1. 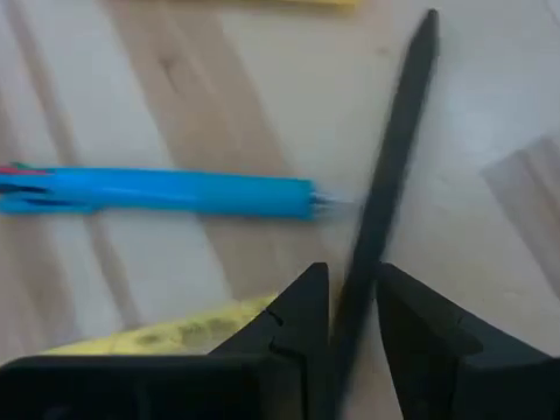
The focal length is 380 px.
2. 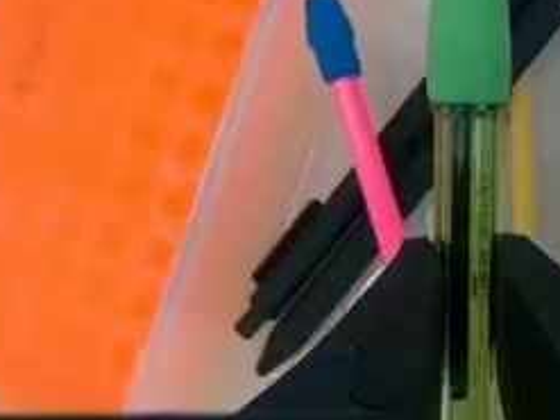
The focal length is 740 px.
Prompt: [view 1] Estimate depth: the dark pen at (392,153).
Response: about 119 mm

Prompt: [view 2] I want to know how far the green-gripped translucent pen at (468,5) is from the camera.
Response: about 92 mm

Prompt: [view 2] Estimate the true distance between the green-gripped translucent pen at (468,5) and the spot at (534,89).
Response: about 105 mm

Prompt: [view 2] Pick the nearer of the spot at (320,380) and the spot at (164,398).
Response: the spot at (320,380)

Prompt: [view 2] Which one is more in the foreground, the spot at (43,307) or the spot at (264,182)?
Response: the spot at (264,182)

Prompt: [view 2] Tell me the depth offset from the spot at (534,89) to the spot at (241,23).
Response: about 39 mm

